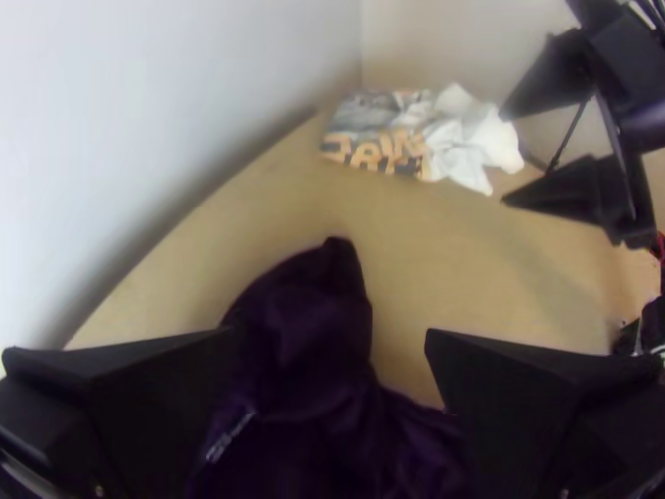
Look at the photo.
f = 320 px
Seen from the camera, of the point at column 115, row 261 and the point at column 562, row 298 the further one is the point at column 115, row 261.
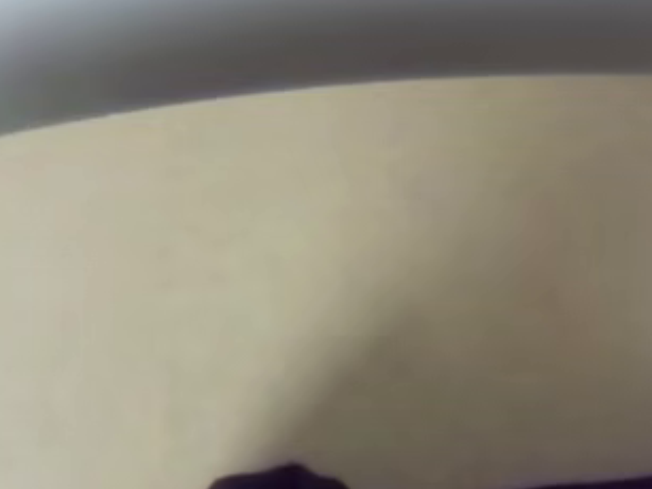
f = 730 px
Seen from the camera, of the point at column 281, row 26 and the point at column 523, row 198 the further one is the point at column 281, row 26.
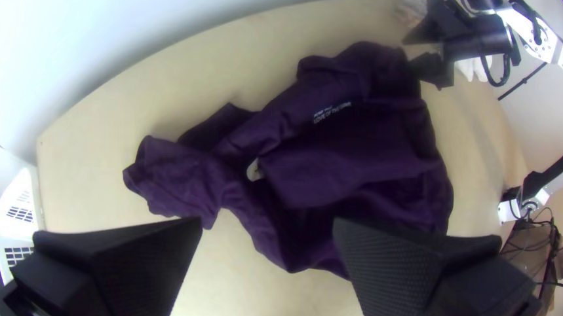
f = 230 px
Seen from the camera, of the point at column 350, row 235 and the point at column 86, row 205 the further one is the point at column 86, row 205.
